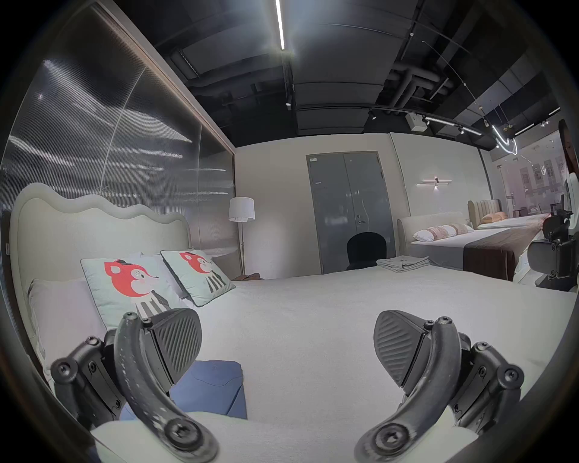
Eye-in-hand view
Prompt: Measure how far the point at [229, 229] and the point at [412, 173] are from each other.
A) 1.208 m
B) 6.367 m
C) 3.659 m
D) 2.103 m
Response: C

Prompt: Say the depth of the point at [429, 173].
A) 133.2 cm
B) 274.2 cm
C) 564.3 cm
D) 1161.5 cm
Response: B

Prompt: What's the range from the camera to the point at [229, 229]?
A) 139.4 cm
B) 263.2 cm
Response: B

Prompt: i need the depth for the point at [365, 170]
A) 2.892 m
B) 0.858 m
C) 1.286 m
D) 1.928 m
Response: A

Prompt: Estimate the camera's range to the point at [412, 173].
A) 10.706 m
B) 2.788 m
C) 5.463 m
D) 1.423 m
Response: B

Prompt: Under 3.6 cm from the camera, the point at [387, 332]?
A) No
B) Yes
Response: A

